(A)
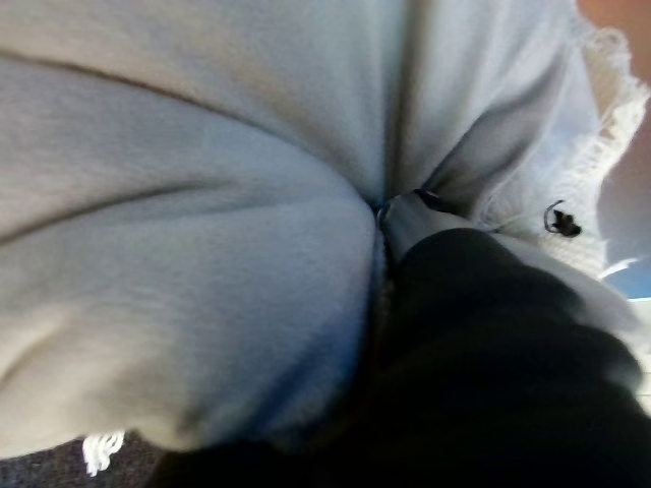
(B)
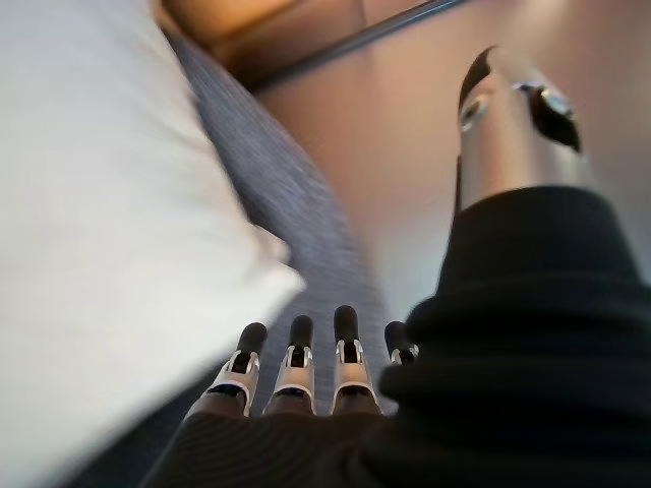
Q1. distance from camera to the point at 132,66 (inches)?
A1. about 8.2 in

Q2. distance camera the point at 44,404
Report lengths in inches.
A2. about 8.5 in

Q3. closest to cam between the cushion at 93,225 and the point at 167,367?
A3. the cushion at 93,225

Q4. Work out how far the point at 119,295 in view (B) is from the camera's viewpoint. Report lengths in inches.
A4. about 8.9 in

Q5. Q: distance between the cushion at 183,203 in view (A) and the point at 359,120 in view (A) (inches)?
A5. about 1.8 in

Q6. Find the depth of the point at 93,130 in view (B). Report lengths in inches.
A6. about 7.7 in

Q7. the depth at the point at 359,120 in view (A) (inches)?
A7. about 3.0 in

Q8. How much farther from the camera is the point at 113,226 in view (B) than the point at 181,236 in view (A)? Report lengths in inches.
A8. 6.2 in

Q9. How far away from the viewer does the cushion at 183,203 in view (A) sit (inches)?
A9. about 2.3 in

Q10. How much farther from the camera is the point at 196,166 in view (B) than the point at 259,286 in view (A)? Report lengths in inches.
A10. 8.0 in

